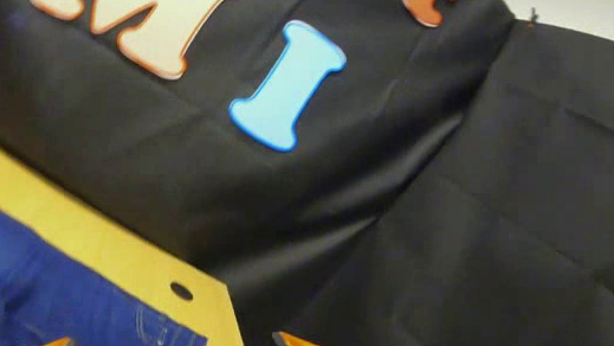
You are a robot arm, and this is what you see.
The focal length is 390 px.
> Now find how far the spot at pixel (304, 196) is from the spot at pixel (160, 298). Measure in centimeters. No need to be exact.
42 centimeters
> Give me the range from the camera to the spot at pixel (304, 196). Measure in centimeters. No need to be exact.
88 centimeters
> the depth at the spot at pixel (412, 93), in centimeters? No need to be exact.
94 centimeters
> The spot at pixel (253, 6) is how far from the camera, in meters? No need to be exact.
0.70 meters
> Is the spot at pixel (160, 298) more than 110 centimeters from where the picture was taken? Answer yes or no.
no
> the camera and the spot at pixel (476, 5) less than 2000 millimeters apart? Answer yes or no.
yes
